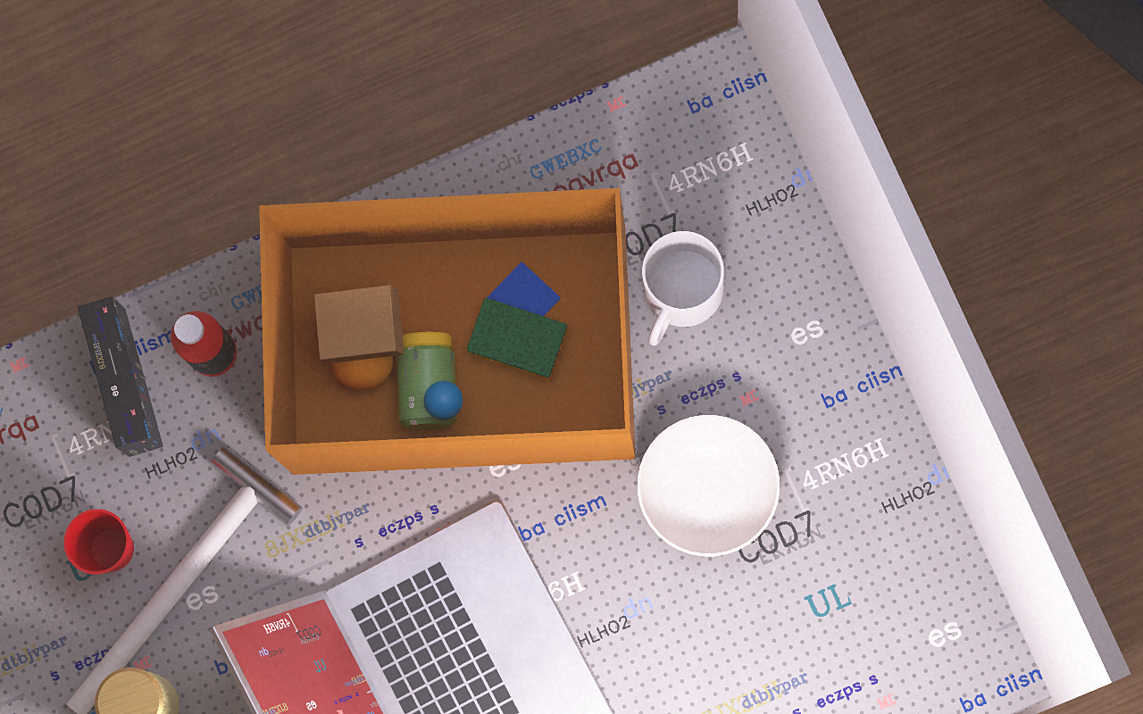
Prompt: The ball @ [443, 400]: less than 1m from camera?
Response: no

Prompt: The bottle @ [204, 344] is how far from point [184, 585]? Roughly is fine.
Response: 0.3m

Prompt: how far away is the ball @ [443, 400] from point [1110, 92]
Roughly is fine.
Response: 1.2m

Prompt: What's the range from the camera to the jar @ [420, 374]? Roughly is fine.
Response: 3.5m

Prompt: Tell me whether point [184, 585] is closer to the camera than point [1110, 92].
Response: yes

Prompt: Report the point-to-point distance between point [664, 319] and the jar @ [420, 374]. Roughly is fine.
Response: 0.3m

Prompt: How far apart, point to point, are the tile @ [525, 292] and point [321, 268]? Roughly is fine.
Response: 0.2m

